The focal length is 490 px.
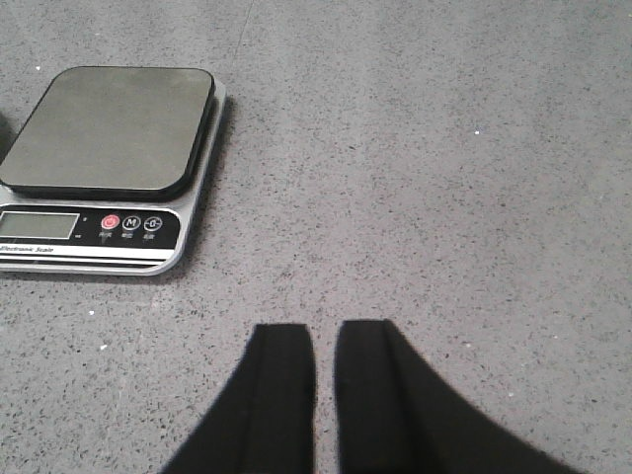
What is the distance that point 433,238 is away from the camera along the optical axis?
34.6 cm

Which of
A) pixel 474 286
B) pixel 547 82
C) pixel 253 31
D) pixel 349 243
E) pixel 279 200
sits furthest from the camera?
pixel 253 31

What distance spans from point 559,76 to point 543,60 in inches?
1.09

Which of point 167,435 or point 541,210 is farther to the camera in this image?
point 541,210

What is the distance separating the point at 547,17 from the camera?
533mm

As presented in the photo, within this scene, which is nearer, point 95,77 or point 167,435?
point 167,435

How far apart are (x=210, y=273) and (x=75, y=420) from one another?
0.114 m

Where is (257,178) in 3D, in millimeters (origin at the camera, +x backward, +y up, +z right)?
(-386, 38, -44)

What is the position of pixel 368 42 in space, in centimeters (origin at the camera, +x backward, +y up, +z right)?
(-50.9, 19.0, 5.8)

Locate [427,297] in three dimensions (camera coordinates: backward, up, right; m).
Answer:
(-0.316, -0.047, 0.074)

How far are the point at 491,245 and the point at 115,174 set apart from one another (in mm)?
267

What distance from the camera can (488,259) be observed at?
33.4cm

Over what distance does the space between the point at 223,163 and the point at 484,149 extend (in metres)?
0.215

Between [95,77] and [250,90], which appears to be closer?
[95,77]

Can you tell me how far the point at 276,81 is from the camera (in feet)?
1.536

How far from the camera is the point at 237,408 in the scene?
0.248ft

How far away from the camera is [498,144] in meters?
0.407

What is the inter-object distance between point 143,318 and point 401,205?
7.76 inches

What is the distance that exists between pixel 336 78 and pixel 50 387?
34.7 cm

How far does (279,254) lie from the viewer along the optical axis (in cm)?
33.9

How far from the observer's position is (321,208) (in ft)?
1.197

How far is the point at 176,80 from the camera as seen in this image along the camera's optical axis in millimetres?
407

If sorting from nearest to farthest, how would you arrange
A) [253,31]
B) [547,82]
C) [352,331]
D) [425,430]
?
1. [425,430]
2. [352,331]
3. [547,82]
4. [253,31]
